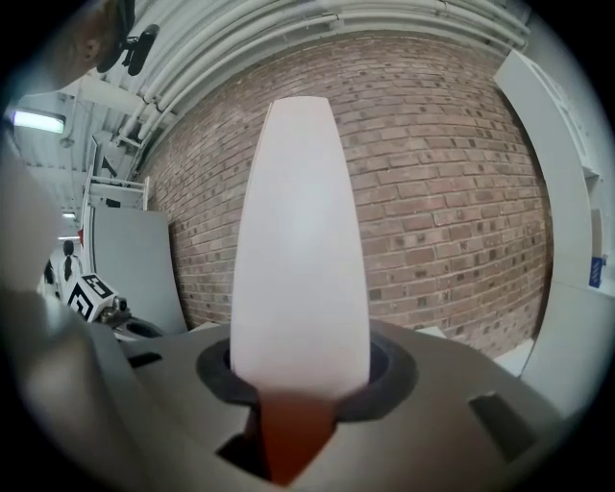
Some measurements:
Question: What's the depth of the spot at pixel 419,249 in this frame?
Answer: That's 43.3 cm.

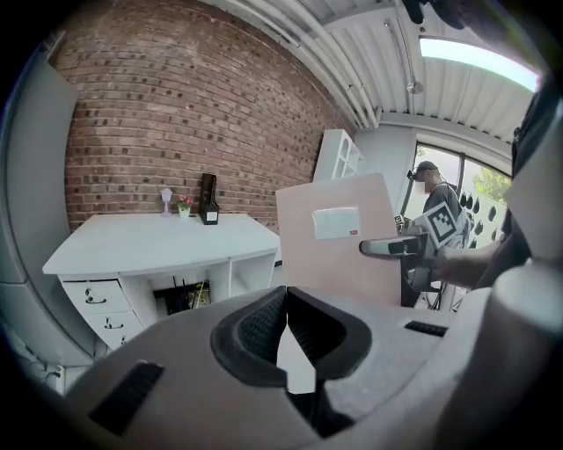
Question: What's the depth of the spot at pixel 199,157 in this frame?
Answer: That's 79.3 cm.

